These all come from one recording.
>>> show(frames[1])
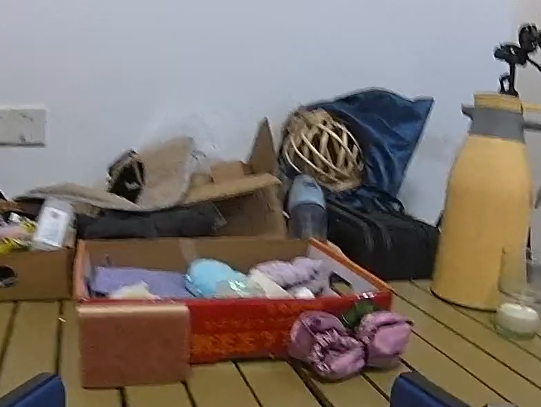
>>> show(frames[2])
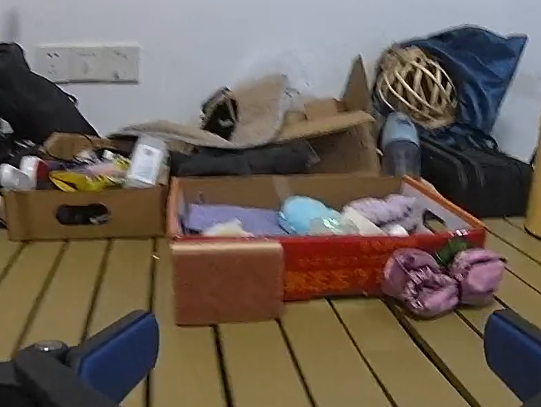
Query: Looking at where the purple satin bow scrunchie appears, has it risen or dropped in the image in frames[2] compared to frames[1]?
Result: risen
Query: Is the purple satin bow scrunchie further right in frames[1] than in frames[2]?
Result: no
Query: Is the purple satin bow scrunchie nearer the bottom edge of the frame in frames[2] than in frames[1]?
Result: no
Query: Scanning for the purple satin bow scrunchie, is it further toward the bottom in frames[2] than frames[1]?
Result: no
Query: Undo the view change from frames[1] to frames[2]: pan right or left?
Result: right
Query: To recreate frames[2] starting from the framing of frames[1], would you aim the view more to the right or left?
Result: left
